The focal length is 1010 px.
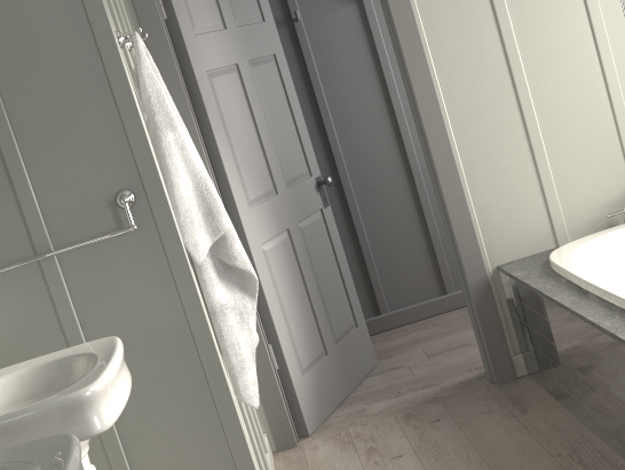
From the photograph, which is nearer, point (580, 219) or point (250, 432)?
point (250, 432)

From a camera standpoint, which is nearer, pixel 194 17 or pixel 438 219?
pixel 194 17

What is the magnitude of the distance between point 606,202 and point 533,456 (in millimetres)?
1193

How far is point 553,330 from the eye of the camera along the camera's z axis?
11.6 feet

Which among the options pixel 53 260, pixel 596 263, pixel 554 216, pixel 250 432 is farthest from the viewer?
pixel 554 216

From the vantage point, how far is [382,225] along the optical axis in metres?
5.35

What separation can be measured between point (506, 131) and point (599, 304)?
1027mm

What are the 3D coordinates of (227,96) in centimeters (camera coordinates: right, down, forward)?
(-35, -56, 411)

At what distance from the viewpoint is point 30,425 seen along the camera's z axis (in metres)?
2.16

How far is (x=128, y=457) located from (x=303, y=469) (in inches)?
39.1

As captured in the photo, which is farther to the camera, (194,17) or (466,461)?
(194,17)

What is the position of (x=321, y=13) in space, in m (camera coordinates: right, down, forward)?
(0.04, -1.12, 5.19)

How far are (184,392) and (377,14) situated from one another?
2.82 metres

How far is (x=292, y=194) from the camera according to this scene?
14.5ft

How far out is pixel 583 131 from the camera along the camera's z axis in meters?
4.05

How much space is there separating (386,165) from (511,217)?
1344mm

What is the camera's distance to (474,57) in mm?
3974

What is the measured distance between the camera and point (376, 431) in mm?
4000

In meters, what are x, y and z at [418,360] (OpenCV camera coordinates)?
(0.49, 0.58, 4.75)

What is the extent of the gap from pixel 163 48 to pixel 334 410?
1.70m

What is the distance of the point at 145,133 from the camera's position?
9.46 ft

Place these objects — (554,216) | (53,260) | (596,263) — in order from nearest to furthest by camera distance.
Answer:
1. (53,260)
2. (596,263)
3. (554,216)

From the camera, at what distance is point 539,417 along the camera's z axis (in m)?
3.68
